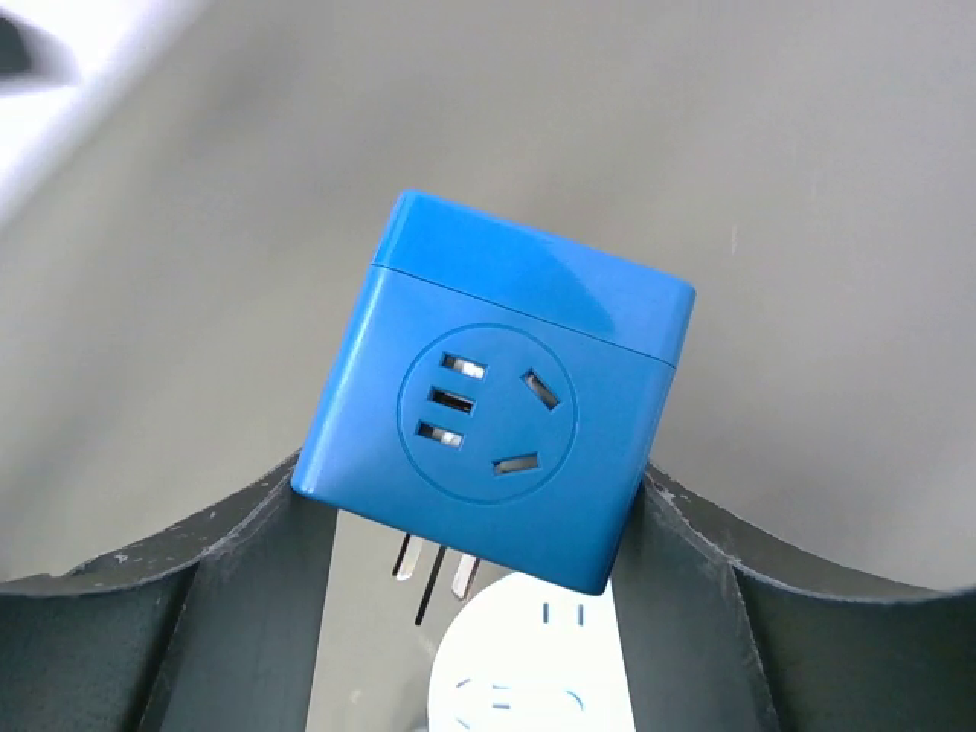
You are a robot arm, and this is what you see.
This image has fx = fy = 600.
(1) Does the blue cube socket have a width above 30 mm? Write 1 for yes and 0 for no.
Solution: 1
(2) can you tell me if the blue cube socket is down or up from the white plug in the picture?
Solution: up
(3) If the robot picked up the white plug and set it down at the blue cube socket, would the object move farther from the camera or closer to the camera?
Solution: closer
